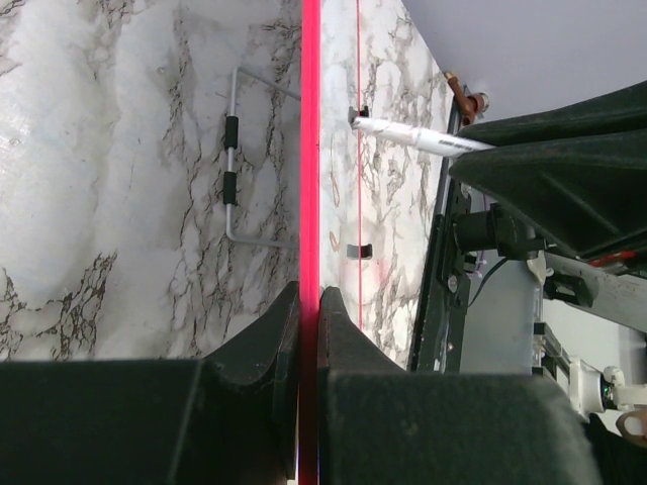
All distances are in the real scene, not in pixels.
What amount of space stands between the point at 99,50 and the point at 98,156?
72 mm

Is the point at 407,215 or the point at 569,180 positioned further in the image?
the point at 407,215

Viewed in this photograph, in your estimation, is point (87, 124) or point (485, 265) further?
point (485, 265)

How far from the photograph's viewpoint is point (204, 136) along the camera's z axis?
1.031ft

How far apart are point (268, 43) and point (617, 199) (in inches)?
12.83

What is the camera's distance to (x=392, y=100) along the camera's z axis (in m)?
0.551

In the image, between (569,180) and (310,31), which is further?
(569,180)

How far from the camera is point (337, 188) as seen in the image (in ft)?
1.423

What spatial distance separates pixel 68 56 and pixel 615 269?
330 mm

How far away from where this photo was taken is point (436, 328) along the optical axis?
1.884 feet

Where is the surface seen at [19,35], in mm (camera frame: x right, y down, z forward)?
(-176, -122, 226)

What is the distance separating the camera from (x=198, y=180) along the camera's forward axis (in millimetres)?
307

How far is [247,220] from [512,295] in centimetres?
71.2

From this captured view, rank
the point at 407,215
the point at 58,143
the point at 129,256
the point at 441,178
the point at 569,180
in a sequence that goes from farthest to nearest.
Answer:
the point at 441,178 → the point at 407,215 → the point at 129,256 → the point at 58,143 → the point at 569,180

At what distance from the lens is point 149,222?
0.897ft

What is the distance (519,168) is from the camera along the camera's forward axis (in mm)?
170

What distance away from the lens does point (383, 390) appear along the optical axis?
1.45 inches

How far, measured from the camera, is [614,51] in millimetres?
632

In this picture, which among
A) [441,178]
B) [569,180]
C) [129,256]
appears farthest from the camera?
[441,178]

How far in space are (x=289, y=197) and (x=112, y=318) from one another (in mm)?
188

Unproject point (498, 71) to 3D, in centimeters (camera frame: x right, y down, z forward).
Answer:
(31.1, -31.8, 70.7)

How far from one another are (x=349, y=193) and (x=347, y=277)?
0.314 ft

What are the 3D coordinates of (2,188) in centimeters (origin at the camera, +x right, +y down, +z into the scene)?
(-17.7, -3.2, 21.3)
